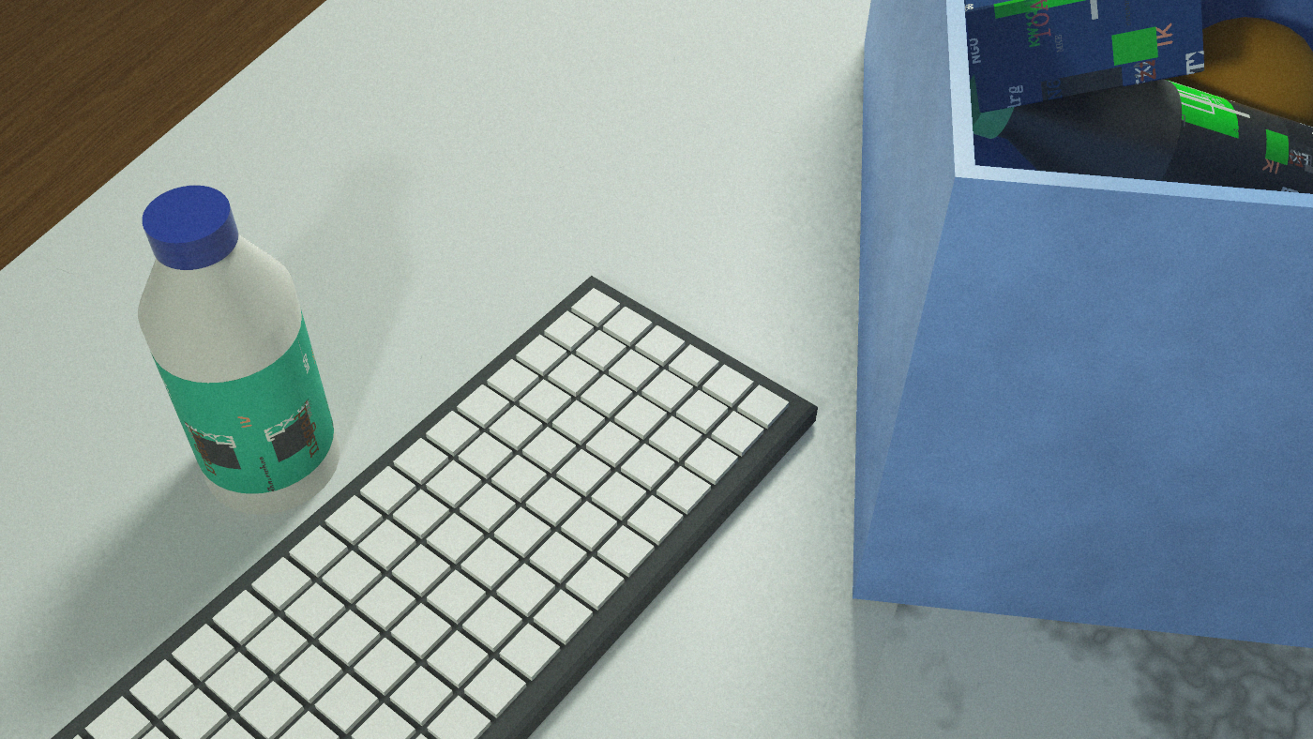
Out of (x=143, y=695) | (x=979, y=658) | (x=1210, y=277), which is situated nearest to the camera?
(x=1210, y=277)

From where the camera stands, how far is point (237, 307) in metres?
0.466

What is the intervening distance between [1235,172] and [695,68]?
1.003 ft

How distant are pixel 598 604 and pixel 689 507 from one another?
5.8cm

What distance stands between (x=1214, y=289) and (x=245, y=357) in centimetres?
32.8

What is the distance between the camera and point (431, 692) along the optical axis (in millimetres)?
473

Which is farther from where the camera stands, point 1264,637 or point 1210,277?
point 1264,637

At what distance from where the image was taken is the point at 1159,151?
0.564 meters

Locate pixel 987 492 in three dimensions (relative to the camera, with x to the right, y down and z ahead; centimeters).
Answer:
(11.6, 4.3, 45.6)

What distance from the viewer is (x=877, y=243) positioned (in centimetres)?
56.0

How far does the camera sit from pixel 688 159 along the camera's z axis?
0.696 meters

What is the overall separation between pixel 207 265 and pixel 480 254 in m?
0.205

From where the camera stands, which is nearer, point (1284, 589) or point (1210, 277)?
point (1210, 277)

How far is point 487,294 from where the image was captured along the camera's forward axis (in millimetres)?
628

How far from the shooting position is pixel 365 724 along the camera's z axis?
0.464 metres

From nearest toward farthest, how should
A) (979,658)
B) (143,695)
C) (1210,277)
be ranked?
(1210,277), (143,695), (979,658)

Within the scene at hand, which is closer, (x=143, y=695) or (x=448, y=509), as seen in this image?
(x=143, y=695)

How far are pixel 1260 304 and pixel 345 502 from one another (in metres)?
0.348

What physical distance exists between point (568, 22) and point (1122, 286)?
0.481 meters

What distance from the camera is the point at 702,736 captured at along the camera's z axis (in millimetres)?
481

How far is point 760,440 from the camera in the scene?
1.819 ft

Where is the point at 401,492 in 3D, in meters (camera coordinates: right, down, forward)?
(-0.104, 0.051, 0.531)

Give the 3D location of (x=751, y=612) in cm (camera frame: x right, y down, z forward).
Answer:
(3.8, 9.7, 51.5)
